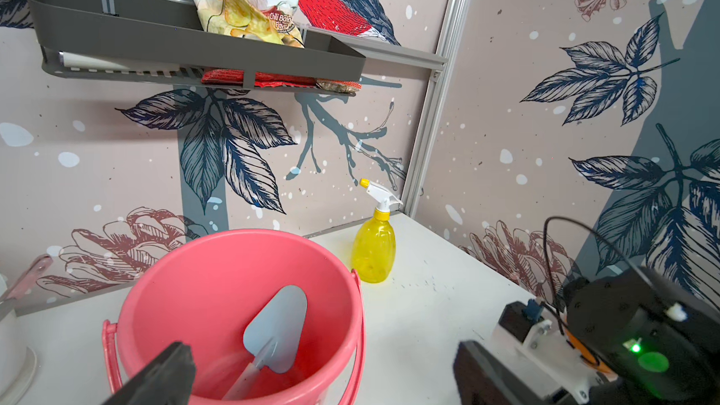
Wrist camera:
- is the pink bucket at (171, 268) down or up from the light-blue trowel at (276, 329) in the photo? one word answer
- up
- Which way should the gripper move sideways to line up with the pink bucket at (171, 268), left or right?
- left
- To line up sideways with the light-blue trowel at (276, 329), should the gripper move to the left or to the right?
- left
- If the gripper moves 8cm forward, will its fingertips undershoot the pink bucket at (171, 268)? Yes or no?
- yes
